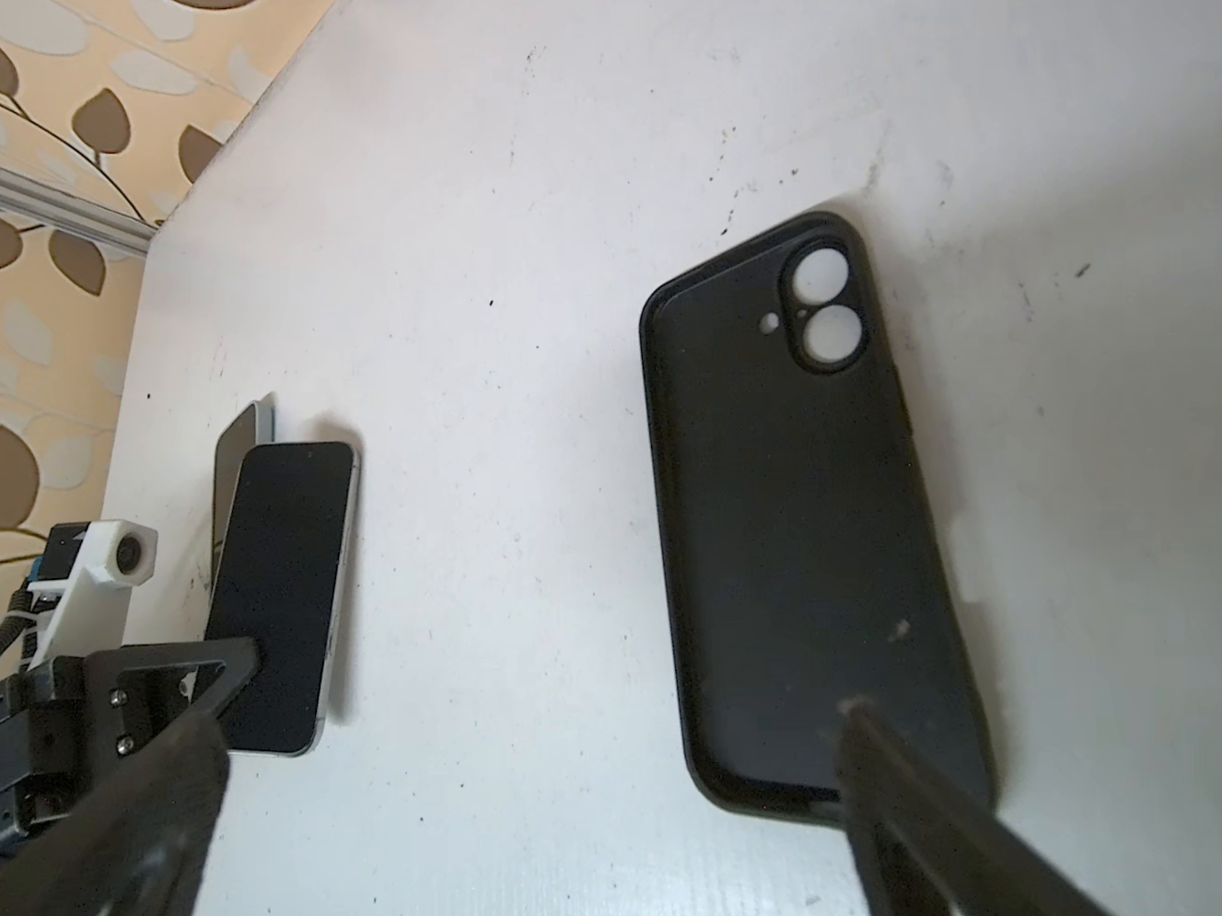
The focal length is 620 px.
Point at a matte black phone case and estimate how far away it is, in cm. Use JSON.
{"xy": [810, 611], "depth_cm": 16.6}
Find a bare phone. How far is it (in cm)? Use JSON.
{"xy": [282, 573], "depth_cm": 33.4}
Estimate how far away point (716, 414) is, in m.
0.197
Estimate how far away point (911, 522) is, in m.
0.154
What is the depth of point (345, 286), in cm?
40.4
